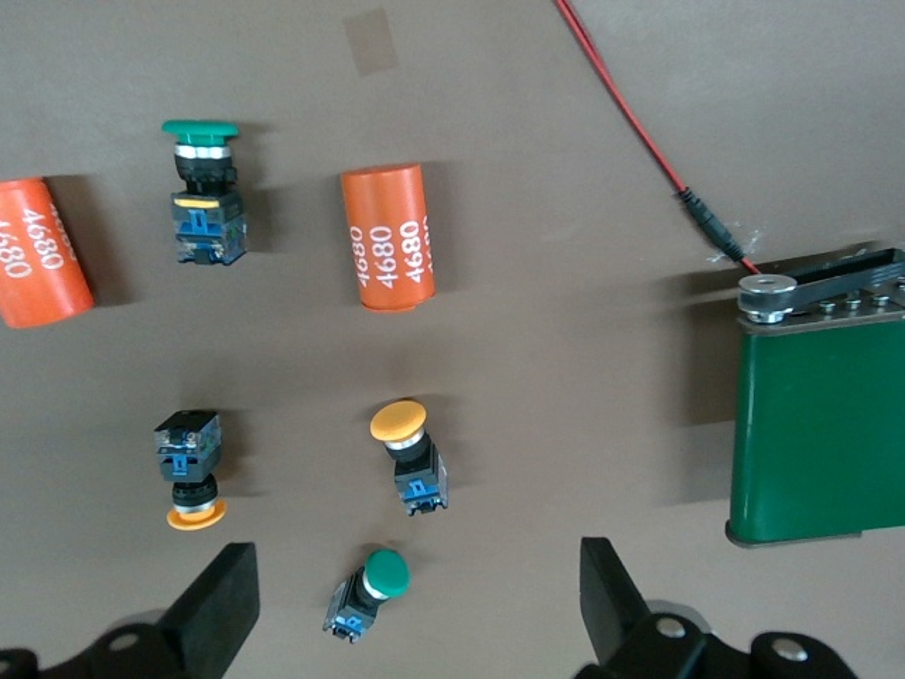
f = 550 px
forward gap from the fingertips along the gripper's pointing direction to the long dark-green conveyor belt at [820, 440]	161 millimetres
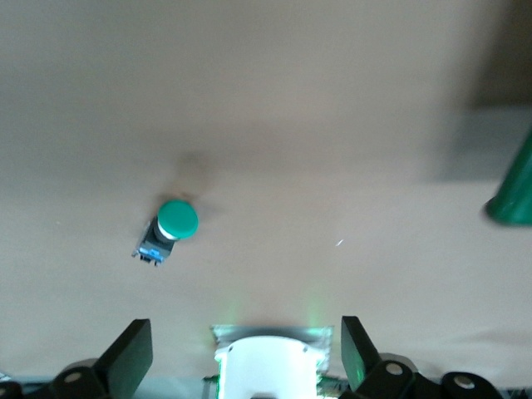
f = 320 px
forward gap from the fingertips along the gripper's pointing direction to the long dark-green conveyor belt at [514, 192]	47 millimetres
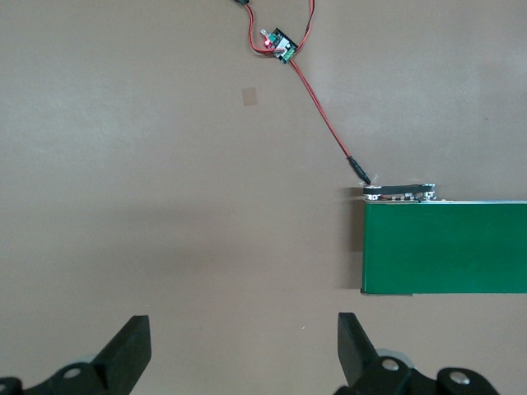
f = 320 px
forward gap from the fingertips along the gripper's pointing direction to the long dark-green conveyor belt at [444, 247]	335 millimetres
